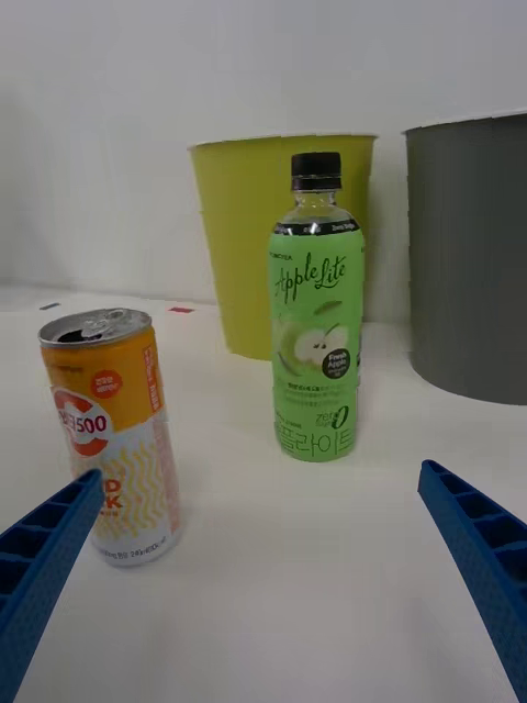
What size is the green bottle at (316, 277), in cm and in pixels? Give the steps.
Physical size ≈ 20.6 cm
Endpoints: (316, 153), (316, 461)
Size in the image = 461 − 153 = 308 px
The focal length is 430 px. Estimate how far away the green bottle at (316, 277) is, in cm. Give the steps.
Depth = focal length × physical size ÷ size in the image = 430 × 20.6 ÷ 308 = 28.8 cm
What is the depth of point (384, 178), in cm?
51.7
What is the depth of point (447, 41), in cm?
43.9
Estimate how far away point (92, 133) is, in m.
0.694
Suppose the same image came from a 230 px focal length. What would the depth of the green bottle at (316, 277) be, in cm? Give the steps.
Depth = focal length × physical size ÷ size in the image = 230 × 20.6 ÷ 308 = 15.4 cm
